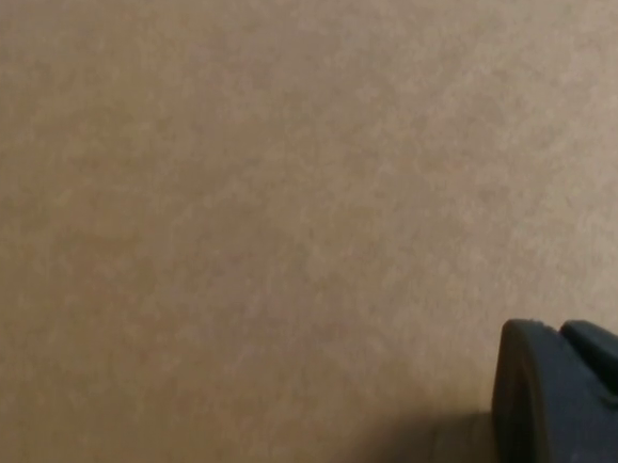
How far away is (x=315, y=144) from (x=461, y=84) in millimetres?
59

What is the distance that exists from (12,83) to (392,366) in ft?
0.46

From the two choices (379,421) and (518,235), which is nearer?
(379,421)

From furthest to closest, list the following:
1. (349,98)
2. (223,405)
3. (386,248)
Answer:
(349,98), (386,248), (223,405)

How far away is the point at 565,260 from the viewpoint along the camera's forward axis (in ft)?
0.57

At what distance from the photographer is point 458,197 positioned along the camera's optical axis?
185 mm

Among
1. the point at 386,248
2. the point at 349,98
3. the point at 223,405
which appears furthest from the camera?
the point at 349,98

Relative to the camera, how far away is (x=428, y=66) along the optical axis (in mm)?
220

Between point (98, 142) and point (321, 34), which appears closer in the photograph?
point (98, 142)

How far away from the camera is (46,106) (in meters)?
0.19

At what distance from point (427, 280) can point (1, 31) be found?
0.15 meters

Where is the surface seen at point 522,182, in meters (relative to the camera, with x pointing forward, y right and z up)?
(0.191, 0.062, 0.014)

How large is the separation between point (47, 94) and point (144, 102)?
0.094 feet

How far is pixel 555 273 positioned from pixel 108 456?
11.8 centimetres

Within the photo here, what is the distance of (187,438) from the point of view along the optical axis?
13.7 centimetres

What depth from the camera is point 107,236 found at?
16.5 centimetres

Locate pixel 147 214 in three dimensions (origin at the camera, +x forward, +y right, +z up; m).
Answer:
(0.170, -0.042, 0.004)

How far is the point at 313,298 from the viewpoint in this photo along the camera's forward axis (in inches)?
6.27

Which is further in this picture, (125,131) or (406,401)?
(125,131)

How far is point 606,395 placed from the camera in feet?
0.29

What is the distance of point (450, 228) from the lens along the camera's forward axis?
0.18 meters

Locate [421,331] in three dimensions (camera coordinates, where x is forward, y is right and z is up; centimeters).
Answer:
(15.7, 2.7, -2.4)
